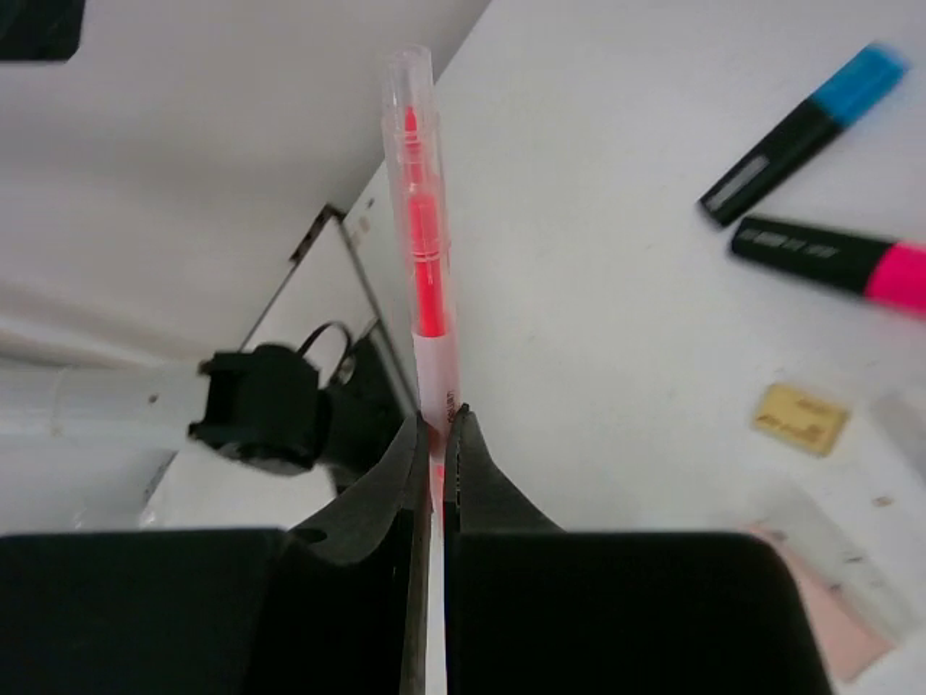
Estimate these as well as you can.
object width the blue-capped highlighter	2.4 cm.
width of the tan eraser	2.2 cm.
